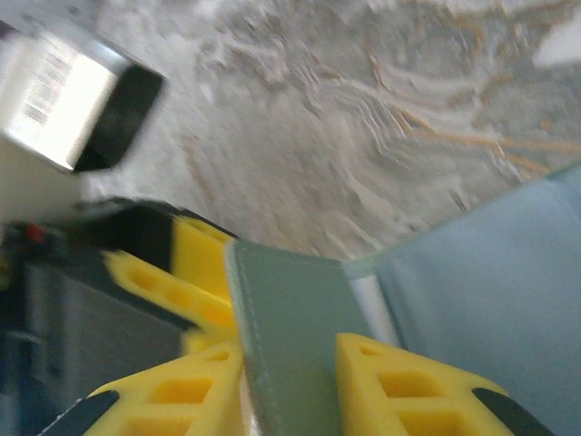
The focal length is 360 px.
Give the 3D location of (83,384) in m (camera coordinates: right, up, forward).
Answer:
(-0.059, -0.047, 0.099)

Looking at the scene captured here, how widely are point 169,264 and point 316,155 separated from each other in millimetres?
87

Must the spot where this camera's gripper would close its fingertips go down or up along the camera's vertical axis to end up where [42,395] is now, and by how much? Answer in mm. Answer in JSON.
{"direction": "down", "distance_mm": 20}

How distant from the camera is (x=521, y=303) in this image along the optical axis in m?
0.10

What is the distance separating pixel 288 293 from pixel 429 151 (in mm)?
73

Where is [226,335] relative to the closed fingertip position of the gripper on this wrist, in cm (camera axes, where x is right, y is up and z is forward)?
(-2.0, 0.2, 0.8)

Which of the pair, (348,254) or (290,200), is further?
(290,200)

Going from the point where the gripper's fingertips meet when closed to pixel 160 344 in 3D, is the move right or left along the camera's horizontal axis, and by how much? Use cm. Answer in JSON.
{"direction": "left", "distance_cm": 3.6}

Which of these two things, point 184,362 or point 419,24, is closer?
point 184,362

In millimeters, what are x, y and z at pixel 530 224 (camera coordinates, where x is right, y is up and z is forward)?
(71, -2, 105)

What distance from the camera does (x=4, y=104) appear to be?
108mm

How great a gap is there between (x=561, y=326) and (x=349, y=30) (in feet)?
0.46

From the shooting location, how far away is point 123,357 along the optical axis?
0.10 meters

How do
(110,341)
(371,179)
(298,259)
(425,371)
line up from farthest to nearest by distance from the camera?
(371,179)
(298,259)
(110,341)
(425,371)

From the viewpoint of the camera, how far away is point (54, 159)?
0.11 m

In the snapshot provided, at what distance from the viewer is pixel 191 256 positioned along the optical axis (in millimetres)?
167

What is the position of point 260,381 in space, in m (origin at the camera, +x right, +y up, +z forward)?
(-0.007, -0.037, 0.079)

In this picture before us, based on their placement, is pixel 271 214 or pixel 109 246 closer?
pixel 109 246

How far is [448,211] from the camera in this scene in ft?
0.40

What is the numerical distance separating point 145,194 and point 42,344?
0.694 ft

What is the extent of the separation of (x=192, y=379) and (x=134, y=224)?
0.11m

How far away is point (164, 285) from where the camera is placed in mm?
112

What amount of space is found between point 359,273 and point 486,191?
5.5 cm

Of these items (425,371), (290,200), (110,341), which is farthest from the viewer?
(290,200)

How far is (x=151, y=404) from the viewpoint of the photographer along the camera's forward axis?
0.201ft

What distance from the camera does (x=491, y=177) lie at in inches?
4.47

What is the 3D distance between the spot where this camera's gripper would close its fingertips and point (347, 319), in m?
0.03
